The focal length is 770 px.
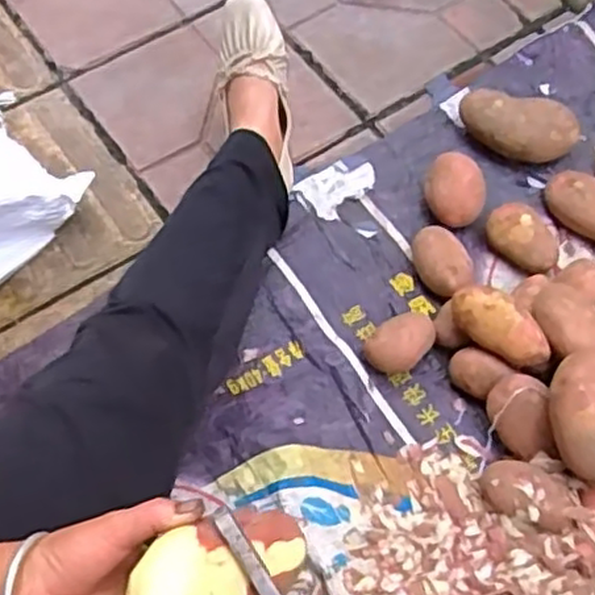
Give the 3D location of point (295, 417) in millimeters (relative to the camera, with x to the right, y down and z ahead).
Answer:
(-2, 132, 841)

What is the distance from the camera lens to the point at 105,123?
1.054 m

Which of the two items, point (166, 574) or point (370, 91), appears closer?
point (166, 574)

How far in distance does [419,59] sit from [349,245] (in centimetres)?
32.3

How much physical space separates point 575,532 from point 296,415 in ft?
1.010

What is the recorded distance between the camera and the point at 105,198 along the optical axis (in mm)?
987

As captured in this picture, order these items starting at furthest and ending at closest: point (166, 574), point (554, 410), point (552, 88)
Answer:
point (552, 88), point (554, 410), point (166, 574)

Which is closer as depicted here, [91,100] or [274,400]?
[274,400]

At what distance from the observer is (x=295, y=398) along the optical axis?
2.782 feet

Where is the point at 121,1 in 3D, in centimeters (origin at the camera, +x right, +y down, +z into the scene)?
(-25.5, -42.8, 114.0)

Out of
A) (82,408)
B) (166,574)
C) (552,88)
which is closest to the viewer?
(166,574)

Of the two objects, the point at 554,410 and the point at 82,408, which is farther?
the point at 554,410

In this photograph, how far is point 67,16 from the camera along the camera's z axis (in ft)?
3.675

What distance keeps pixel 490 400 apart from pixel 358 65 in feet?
1.770

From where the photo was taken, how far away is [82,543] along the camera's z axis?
449 millimetres

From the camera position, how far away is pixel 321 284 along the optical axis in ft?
3.037

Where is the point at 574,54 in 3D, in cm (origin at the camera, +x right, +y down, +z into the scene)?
(38.8, -33.9, 109.3)

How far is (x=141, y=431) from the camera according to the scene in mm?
571

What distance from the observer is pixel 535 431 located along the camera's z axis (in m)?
0.789

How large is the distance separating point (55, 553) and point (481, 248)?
0.659 metres

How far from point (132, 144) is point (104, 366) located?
50.3 cm

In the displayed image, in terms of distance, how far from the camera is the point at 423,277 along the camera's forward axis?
0.904m

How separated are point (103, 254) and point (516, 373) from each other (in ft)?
1.665
